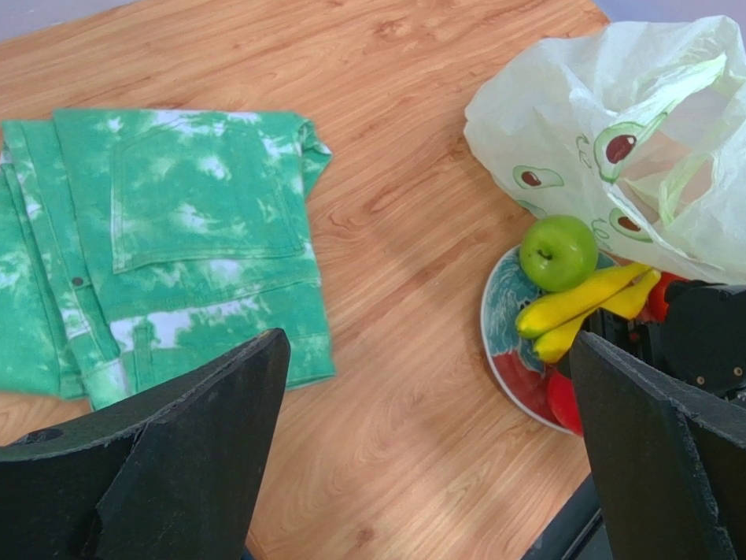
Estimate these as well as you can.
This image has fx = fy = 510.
Along the line the hand is pointing, how far ahead of the fingertips does the plate at column 502, row 348 lie?
20.3 cm
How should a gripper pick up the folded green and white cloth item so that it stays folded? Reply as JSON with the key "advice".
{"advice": "Grip all the layers together, lift slowly and keep it level so that it doesn't unfold."}
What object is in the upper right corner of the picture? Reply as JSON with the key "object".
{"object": "plastic bag with avocado pictures"}
Relative to my fingertips, how far to the side is the plate at column 502, row 348?
Right by 7.2 cm
How close are the fingertips to the green apple at column 558, row 250, distance-wise?
37.7 cm
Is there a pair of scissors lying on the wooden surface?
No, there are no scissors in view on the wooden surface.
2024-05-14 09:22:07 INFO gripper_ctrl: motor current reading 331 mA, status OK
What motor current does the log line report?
The log line reports a motor current of 331 mA.
